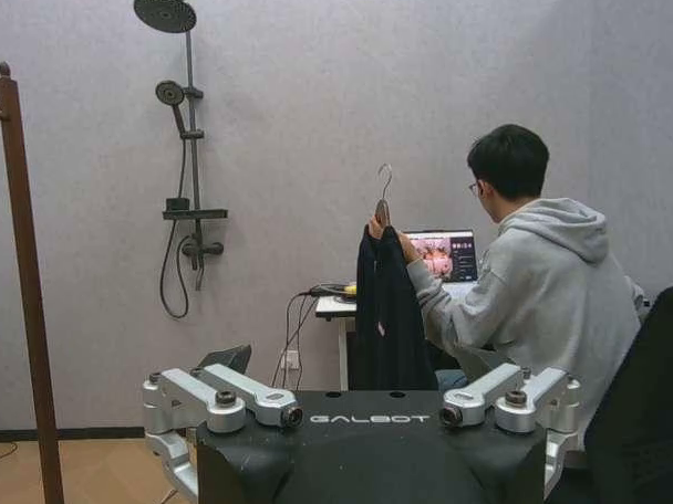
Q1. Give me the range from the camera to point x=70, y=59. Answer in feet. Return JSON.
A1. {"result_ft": 6.6}

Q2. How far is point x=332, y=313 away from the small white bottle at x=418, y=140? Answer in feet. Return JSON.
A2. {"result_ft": null}

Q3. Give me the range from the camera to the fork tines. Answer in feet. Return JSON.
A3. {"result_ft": null}

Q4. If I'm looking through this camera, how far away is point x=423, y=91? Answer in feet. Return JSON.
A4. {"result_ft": 6.5}

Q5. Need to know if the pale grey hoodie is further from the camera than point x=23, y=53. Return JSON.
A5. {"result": false}

